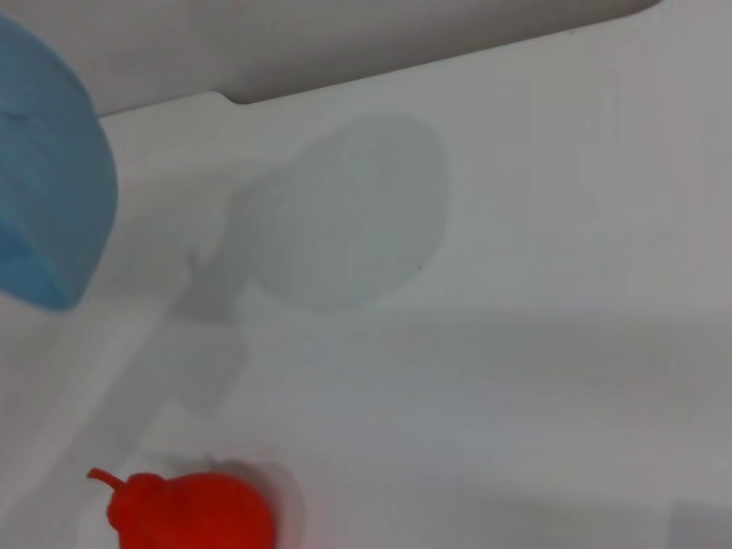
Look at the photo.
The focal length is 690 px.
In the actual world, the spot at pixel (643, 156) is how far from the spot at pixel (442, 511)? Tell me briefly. About 192 millimetres apart.
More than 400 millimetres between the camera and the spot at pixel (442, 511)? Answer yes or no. No
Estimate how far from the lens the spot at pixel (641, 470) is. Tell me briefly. I'd say 275 millimetres.
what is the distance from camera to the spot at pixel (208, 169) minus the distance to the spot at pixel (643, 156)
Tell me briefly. 206 millimetres.
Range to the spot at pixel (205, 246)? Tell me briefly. I'd estimate 500 millimetres.
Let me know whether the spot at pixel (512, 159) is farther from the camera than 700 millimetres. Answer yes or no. No
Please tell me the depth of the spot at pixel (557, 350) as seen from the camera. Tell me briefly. Approximately 317 millimetres.
